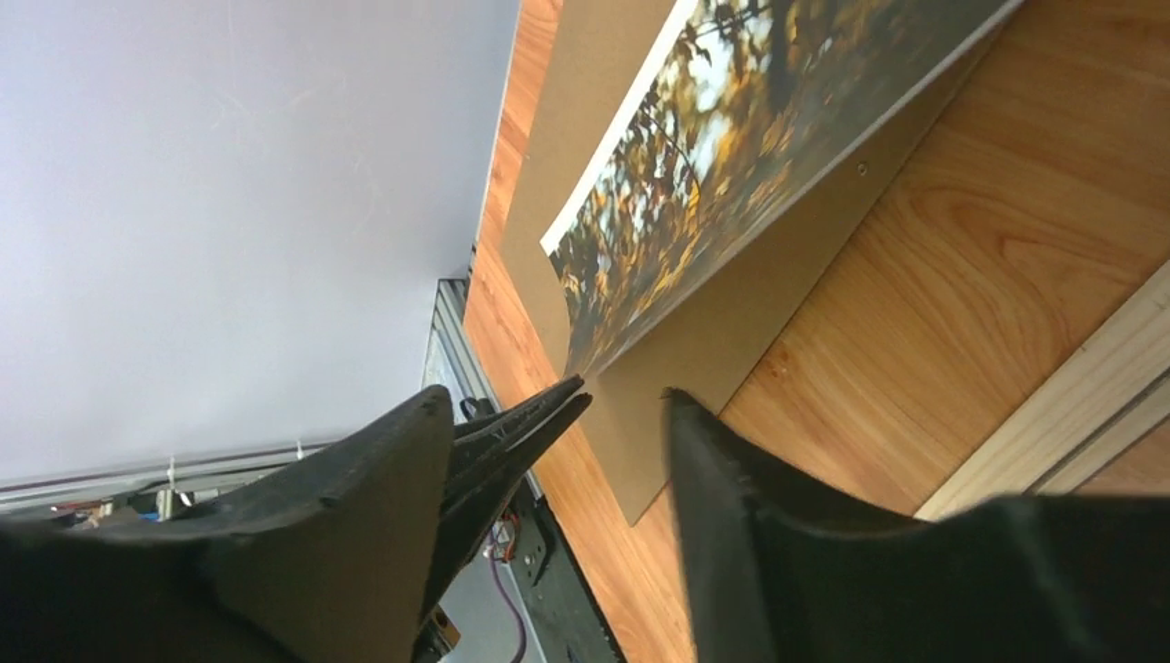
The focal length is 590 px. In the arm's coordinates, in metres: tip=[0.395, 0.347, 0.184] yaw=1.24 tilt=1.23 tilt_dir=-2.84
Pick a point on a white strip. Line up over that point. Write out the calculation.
White strip: pixel (660, 55)
Spot straight below the gripper: (924, 369)
Error right in the picture ≈ -0.143 m
Error up in the picture ≈ 0.175 m
Picture right, in the arm's axes = (cos(yaw), sin(yaw)) = (cos(1.24), sin(1.24)) = (0.325, 0.946)
Picture up, in the arm's axes = (-sin(yaw), cos(yaw)) = (-0.946, 0.325)
Move = error right × picture right + error up × picture up = -0.143 × (0.325, 0.946) + 0.175 × (-0.946, 0.325) = (-0.212, -0.078) m
Goal = tip + move = (0.395, 0.347) + (-0.212, -0.078) = (0.183, 0.269) m
Length of the move = √((-0.212)² + (-0.078)²) = 0.226 m
Lined up before moving (within 0.02 m)? 0.226 ≥ 0.02, so no
